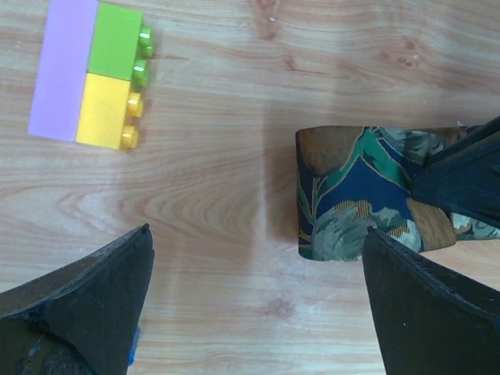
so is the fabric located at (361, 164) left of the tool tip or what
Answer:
No.
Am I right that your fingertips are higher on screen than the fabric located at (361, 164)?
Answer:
No.
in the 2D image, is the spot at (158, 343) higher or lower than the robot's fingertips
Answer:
Lower.
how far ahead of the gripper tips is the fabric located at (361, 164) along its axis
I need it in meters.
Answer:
0.040m.
